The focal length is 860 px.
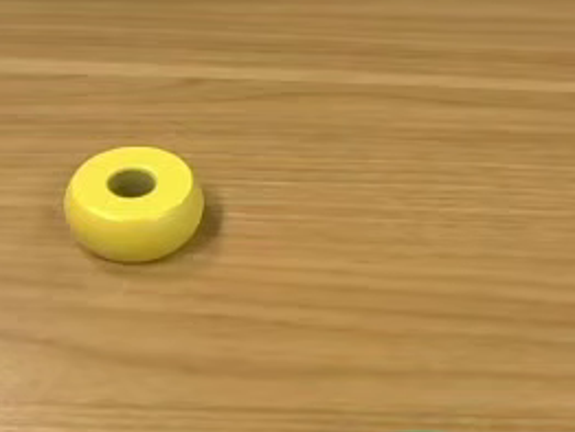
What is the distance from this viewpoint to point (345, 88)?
39.4cm

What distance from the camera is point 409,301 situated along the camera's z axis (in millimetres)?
292

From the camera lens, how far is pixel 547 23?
1.476 feet

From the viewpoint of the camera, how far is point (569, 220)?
329 millimetres

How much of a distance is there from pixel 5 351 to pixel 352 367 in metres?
0.110

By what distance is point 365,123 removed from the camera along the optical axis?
1.226 ft

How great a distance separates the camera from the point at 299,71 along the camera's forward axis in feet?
1.326

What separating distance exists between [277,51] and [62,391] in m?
0.219

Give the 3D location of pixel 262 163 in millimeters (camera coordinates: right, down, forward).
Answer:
(-10, -21, 348)

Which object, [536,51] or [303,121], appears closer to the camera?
[303,121]

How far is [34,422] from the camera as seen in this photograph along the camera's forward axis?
24.6 cm

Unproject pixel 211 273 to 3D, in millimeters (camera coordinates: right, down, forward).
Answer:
(-26, 20, 298)

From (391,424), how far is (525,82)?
0.213m

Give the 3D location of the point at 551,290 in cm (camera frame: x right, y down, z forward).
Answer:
(9.3, 2.6, 29.8)

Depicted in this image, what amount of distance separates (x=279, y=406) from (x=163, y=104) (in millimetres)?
171

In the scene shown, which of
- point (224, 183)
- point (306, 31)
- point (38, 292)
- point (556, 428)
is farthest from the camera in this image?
point (306, 31)

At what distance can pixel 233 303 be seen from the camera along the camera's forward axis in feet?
0.942

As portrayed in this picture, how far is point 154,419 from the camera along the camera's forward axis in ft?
0.816

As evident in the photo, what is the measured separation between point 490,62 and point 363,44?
62 mm

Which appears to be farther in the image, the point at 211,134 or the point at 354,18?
the point at 354,18

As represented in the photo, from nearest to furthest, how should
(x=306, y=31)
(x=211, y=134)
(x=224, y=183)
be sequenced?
(x=224, y=183) < (x=211, y=134) < (x=306, y=31)

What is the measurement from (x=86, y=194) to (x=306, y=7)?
7.91 inches
